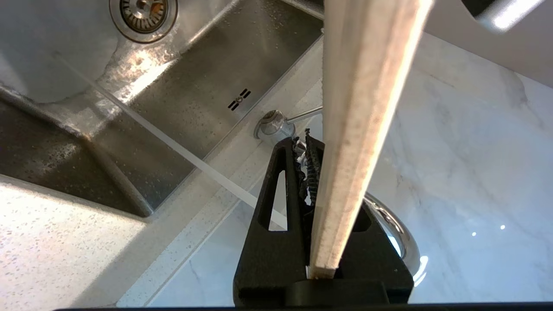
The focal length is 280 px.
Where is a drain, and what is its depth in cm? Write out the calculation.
Location: (143, 17)
Opposite edges: (113, 21), (174, 21)
Apparent size = 174 - 113 = 61 px
True size ≈ 10.2 cm
Depth = focal length · true size / apparent size = 280 · 10.2 / 61 = 46.8 cm
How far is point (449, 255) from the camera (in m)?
0.470
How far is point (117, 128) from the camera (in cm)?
51.5
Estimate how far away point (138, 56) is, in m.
0.480
